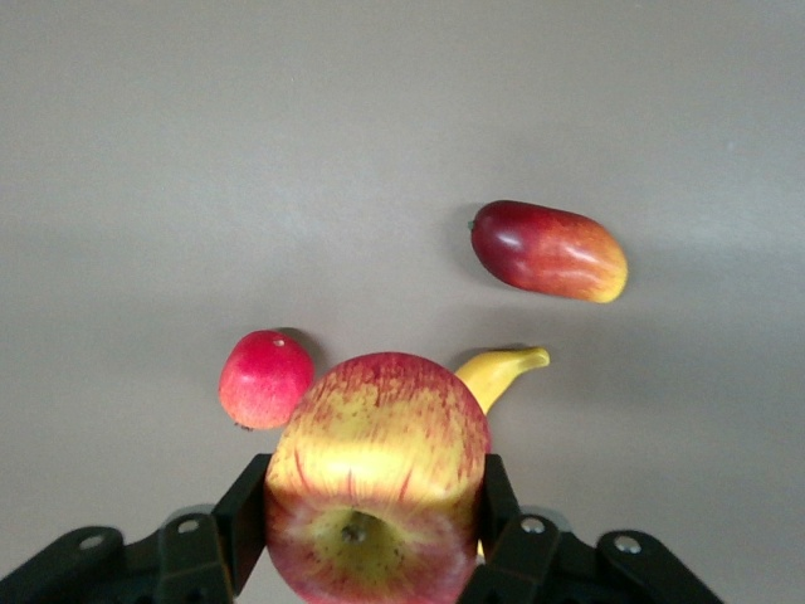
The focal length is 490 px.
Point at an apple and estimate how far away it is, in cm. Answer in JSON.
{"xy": [375, 472], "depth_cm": 12.3}
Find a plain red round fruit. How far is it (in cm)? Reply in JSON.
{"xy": [267, 374], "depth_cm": 37.2}
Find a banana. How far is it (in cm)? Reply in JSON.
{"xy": [491, 371], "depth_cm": 38.8}
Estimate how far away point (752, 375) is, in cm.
39.5
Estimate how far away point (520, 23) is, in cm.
37.4
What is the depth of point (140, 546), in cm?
11.2
